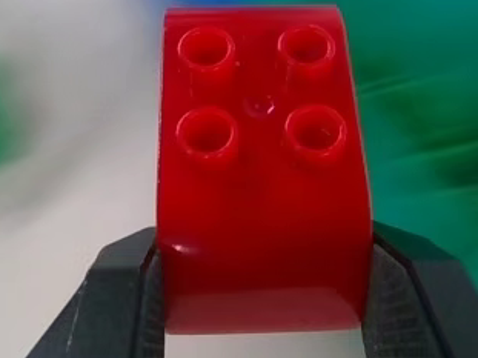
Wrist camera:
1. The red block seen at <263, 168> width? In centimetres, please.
Around 3.1 cm
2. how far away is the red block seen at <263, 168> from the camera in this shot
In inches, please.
Around 3.5 in
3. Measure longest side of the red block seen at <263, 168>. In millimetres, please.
Around 55 mm
